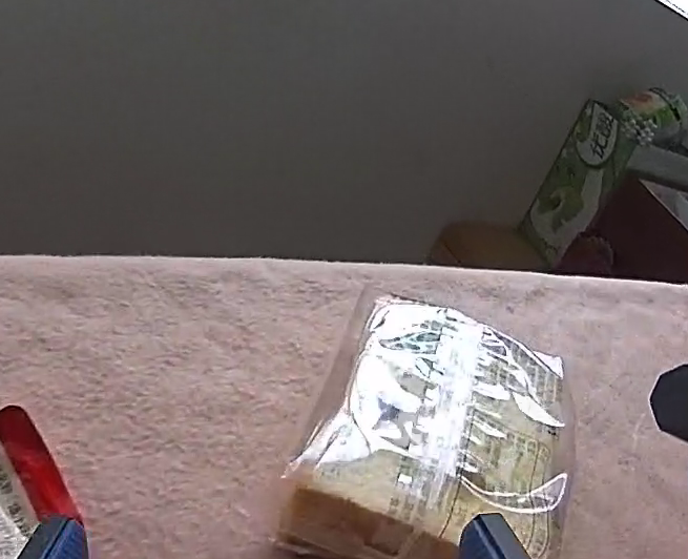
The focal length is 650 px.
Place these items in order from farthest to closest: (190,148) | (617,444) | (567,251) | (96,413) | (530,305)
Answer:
(567,251) > (190,148) > (530,305) > (617,444) > (96,413)

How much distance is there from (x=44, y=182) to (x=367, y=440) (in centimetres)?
60.3

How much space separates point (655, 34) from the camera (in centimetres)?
83.0

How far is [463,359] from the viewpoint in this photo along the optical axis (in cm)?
22.3

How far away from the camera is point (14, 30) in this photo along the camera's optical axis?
1.769ft

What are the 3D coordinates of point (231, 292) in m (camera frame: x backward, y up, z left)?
(-0.266, -0.005, 0.047)

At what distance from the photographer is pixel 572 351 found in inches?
12.66

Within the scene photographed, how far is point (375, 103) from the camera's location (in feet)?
2.493

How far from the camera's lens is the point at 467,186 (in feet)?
2.958

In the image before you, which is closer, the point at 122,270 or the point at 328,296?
the point at 122,270

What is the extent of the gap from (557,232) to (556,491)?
79.3 centimetres

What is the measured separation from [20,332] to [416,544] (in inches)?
6.05

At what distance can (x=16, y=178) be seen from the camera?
2.093ft

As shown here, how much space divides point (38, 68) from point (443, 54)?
0.460 m

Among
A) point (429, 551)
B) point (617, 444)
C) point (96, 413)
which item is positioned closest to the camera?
point (429, 551)

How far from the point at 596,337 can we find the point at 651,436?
0.068 metres

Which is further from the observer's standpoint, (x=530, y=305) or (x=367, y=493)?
(x=530, y=305)

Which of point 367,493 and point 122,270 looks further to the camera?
point 122,270

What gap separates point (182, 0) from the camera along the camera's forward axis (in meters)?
0.593

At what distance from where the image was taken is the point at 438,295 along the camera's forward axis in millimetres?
317

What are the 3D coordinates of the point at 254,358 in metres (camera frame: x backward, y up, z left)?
(-0.242, -0.030, 0.034)

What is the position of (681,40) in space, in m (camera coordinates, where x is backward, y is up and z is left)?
(-0.852, 0.377, -0.522)

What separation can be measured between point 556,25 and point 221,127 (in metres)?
0.451
